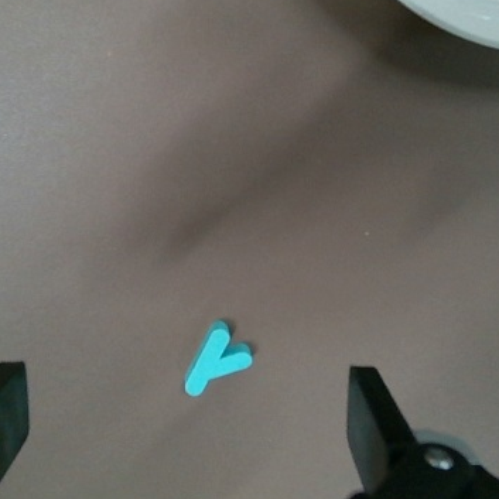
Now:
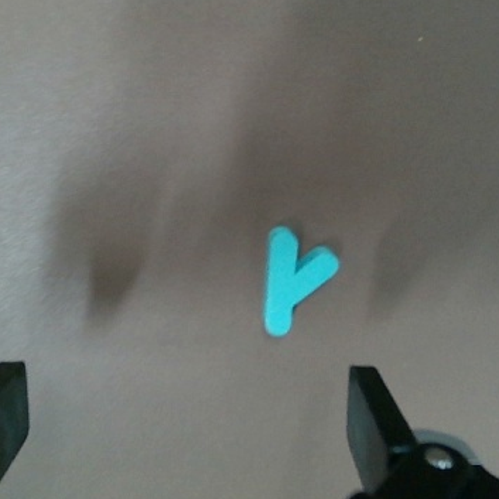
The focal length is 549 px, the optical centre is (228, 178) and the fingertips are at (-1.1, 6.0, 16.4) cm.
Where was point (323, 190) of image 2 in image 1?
[260, 307]
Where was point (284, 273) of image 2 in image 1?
[212, 355]
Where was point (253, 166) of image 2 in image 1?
[219, 275]
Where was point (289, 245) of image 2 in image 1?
[222, 338]
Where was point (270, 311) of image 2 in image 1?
[191, 379]
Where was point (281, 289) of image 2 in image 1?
[205, 365]
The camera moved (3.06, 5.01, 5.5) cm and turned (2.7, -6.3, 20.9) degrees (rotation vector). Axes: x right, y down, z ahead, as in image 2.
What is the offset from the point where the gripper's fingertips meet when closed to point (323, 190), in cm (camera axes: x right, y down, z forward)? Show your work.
Same point in image 1: (260, 307)
Lens distortion: small
With the camera's turn undone = (260, 307) rotated by (-2.7, 6.3, -20.9) degrees = (371, 305)
Disparity in y = 305 - 190 = 115 px
Pixels from centre = 305 - 178 = 127 px
Depth = (focal length * move down - pixels from centre * move ahead) / disparity = (549 * 5.01 - 127 * 5.5) / 115 = (2750.49 - 698.5) / 115 = 2051.99 / 115 = 17.8 cm
Right of the camera = (x - centre x) * depth / focal length = (323 - 228) * 17.8 / 549 = 3.1 cm
Down from the camera = (y - centre y) * depth / focal length = (190 - 178) * 17.8 / 549 = 0.4 cm
Offset = (right, down, depth) - fingertips = (3.1, 0.4, 17.8) - (-1.1, 6.0, 16.4) = (4.2, -5.6, 1.4) cm
Would the fingertips close on that exact spot? no
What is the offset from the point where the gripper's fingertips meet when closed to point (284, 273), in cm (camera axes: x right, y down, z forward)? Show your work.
Same point in image 1: (212, 355)
Lens distortion: small
With the camera's turn undone = (212, 355) rotated by (-2.7, 6.3, -20.9) degrees = (342, 368)
Disparity in y = 368 - 273 = 95 px
Pixels from centre = 368 - 178 = 190 px
Depth = (focal length * move down - pixels from centre * move ahead) / disparity = (549 * 5.01 - 190 * 5.5) / 95 = (2750.49 - 1045) / 95 = 1705.49 / 95 = 18.0 cm
Right of the camera = (x - centre x) * depth / focal length = (284 - 228) * 18.0 / 549 = 1.8 cm
Down from the camera = (y - centre y) * depth / focal length = (273 - 178) * 18.0 / 549 = 3.1 cm
Offset = (right, down, depth) - fingertips = (1.8, 3.1, 18.0) - (-1.1, 6.0, 16.4) = (2.9, -2.9, 1.6) cm
Would the fingertips close on that exact spot? no
